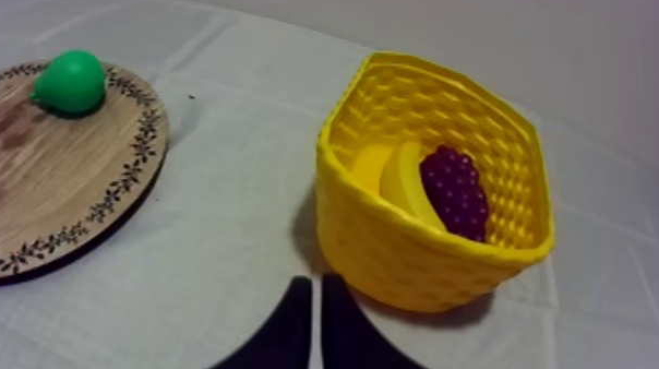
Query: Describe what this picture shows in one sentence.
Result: A yellow basket holding a yellow banana-like toy and a bunch of purple grapes stands on a white cloth, with a green pear-like object on a round wooden board to the left and dark gripper fingers at the bottom edge.
Query: I'd like the distance from the camera to the basket at (414, 259). Report lengths in cm. Format: JSON
Result: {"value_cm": 25.5}
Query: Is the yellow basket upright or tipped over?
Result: Upright
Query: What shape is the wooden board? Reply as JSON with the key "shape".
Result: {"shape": "round"}
